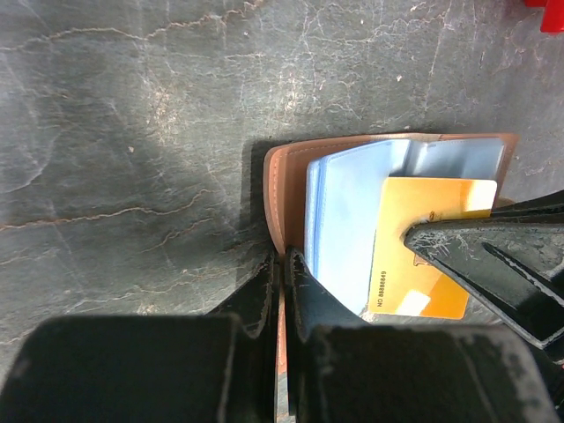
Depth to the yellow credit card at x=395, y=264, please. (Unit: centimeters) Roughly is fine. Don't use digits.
eighteen centimetres
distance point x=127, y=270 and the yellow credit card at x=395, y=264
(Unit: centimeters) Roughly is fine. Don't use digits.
thirteen centimetres
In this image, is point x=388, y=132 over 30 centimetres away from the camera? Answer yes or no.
no
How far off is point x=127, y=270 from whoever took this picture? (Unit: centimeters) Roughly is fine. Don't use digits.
twelve centimetres
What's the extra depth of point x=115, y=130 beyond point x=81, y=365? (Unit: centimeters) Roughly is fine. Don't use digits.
seven centimetres
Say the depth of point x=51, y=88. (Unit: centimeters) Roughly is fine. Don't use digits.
nine centimetres
